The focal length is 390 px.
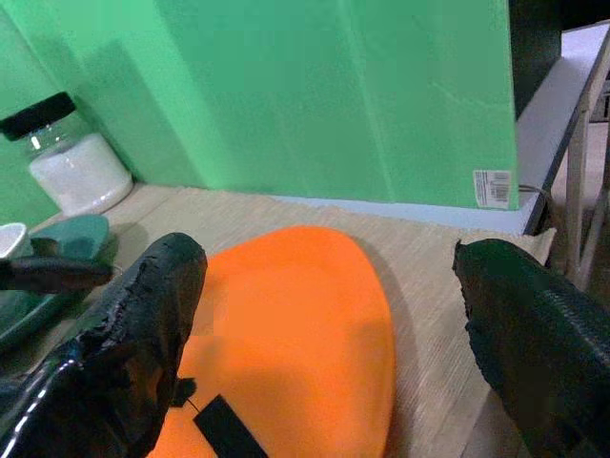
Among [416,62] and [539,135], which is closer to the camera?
[416,62]

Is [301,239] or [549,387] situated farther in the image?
[301,239]

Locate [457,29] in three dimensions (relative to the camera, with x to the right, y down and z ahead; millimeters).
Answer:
(74, -94, 183)

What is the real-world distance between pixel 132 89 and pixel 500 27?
38.0 centimetres

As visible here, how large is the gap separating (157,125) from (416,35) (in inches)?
13.05

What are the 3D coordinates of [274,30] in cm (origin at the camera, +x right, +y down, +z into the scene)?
(-1.9, -12.8, 25.1)

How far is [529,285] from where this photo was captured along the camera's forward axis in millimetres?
72

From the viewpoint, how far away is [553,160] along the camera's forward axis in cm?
25.9

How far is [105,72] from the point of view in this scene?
0.436m

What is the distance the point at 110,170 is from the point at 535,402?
566mm

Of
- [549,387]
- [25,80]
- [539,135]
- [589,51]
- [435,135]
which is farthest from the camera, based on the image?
[25,80]

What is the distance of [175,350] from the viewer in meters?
0.078

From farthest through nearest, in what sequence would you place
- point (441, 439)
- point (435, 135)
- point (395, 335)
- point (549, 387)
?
point (435, 135), point (395, 335), point (441, 439), point (549, 387)

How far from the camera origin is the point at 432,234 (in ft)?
0.784

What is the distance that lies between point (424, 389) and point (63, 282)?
224 mm

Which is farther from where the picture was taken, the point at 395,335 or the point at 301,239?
the point at 301,239

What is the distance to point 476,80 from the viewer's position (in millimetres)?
194

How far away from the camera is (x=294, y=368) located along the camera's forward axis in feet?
0.631

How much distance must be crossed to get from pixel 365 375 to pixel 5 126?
537 millimetres

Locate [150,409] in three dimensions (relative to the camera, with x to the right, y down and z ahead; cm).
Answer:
(-2.7, 3.2, 6.7)

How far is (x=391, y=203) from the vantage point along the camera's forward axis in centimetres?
28.5

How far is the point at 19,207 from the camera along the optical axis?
563 millimetres

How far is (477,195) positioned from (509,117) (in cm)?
5.5
